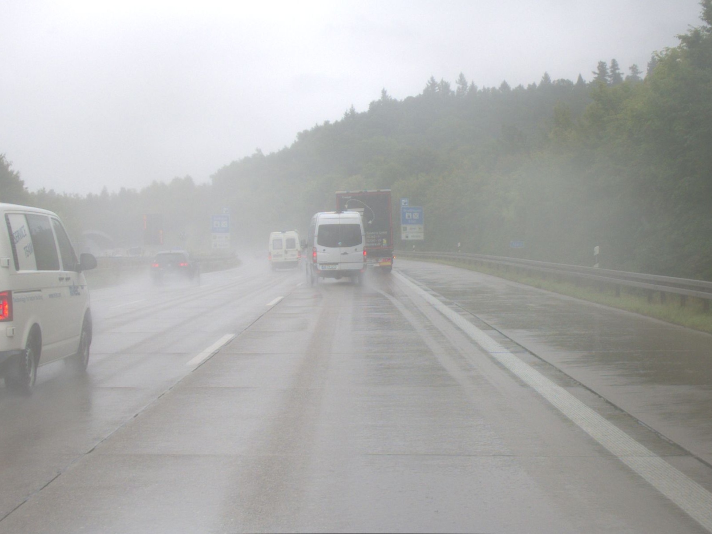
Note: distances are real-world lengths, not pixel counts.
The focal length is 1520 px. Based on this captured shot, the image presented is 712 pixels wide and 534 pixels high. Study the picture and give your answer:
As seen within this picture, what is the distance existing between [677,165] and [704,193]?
395 centimetres

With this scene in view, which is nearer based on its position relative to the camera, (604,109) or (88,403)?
(88,403)

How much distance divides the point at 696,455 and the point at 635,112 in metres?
49.6

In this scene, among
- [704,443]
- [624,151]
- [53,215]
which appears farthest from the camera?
[624,151]

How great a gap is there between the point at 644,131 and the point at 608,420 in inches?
1818

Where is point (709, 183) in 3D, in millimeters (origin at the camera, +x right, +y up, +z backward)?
(10525, 2458, -45347)

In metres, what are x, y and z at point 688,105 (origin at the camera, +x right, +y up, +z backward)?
(10.73, 5.19, -49.20)

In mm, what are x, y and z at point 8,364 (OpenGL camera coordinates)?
(-2946, -818, -12916)

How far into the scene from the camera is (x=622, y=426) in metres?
12.5

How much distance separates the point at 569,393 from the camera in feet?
49.3

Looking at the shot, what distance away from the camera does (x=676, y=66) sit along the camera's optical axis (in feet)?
170

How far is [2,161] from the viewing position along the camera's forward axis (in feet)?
42.8

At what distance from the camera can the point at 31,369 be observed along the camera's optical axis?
46.4 feet

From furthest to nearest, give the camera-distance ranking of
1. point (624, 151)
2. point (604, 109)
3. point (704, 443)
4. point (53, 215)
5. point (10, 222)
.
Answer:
point (604, 109) > point (624, 151) > point (53, 215) > point (10, 222) > point (704, 443)

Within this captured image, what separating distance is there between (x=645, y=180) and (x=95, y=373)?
45606 millimetres

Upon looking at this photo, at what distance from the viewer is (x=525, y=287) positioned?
63.5m

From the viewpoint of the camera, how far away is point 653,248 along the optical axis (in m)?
51.0

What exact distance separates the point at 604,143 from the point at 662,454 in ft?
186

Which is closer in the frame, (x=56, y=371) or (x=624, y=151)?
(x=56, y=371)

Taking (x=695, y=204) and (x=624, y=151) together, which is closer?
(x=695, y=204)

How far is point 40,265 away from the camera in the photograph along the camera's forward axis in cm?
1308

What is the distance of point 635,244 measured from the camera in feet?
191

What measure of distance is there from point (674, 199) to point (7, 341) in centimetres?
4239
